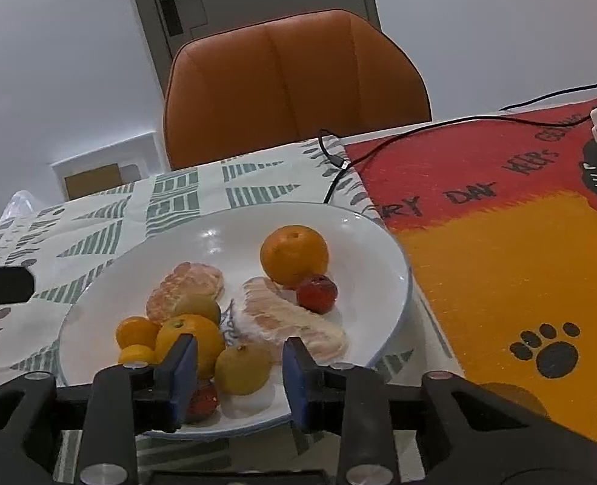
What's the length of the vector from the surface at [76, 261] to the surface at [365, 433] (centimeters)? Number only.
39.4
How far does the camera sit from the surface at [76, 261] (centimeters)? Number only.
39.5
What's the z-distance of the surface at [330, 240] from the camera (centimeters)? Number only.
29.8
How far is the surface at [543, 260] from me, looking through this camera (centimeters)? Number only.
28.6
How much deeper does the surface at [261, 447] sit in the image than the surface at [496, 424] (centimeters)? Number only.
12.4
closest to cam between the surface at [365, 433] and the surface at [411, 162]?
surface at [365, 433]
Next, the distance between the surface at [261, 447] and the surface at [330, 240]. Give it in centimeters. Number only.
14.4
